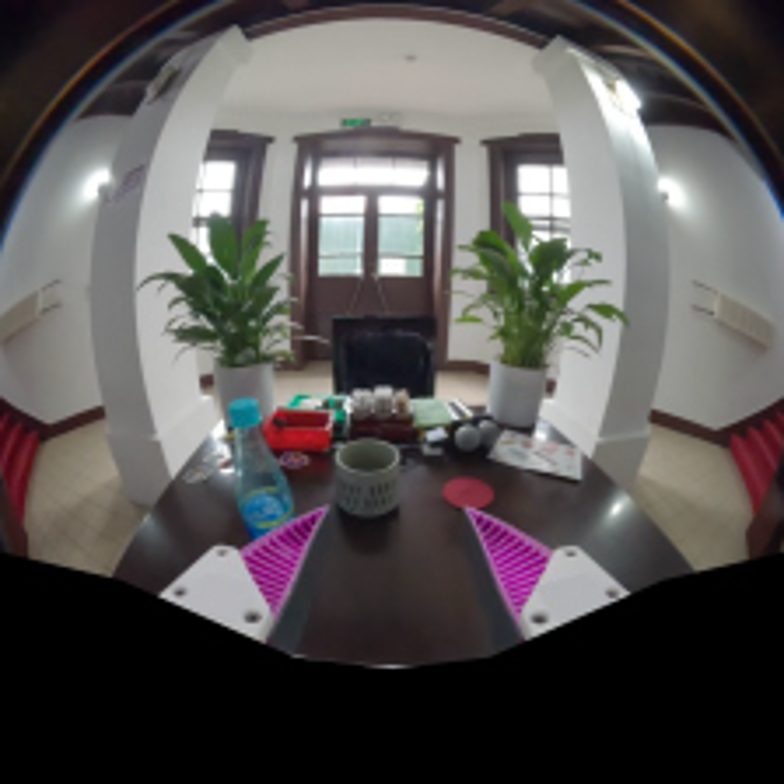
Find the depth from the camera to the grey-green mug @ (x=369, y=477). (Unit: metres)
0.407 metres

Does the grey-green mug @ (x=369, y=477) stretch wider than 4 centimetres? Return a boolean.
True

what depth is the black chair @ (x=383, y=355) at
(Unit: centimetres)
115.0 centimetres

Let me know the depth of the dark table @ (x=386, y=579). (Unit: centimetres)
33.6 centimetres

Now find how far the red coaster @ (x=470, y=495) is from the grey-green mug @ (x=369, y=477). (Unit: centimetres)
19.5 centimetres

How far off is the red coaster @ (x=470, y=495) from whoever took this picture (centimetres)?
49.2 centimetres

